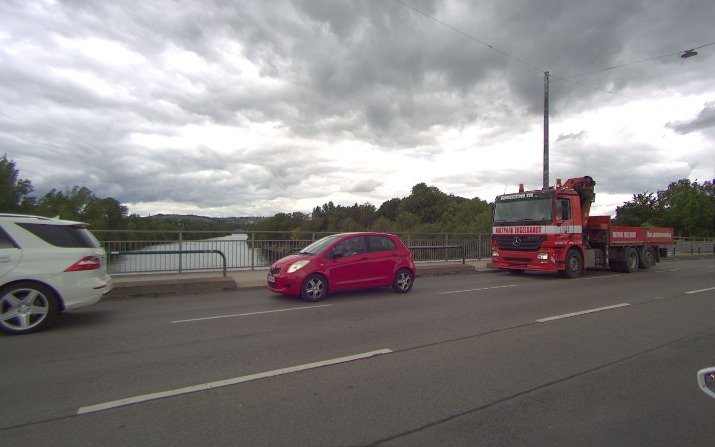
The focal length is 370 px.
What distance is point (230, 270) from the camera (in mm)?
11687

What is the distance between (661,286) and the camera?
924cm

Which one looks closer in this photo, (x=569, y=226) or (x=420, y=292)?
(x=420, y=292)

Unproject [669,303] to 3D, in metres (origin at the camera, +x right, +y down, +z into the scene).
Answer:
(6.10, 1.45, 7.22)

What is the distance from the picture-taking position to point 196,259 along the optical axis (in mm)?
11799

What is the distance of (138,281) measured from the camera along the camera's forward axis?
8534 mm

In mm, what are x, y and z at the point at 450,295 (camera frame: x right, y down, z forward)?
(2022, 1488, 8187)

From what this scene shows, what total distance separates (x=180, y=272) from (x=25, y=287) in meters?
5.71

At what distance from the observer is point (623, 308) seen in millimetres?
6707

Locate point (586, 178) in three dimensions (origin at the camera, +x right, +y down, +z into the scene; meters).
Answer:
(8.54, -1.72, 13.83)

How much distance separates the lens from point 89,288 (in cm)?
589

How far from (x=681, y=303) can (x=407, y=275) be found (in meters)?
5.57

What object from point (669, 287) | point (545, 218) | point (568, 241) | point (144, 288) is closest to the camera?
point (144, 288)

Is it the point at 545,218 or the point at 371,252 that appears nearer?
the point at 371,252

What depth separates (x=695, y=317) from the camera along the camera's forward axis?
6.11 m

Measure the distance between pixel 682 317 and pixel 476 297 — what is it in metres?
3.35

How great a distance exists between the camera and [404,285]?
9303 millimetres

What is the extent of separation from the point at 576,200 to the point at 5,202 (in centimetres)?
7930

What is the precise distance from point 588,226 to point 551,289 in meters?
6.83

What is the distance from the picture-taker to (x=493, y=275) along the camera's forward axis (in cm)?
1167

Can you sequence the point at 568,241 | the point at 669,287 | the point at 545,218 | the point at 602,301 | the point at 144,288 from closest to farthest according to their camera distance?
the point at 602,301
the point at 144,288
the point at 669,287
the point at 545,218
the point at 568,241

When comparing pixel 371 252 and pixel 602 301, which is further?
pixel 371 252

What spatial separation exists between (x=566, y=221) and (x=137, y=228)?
13748 mm
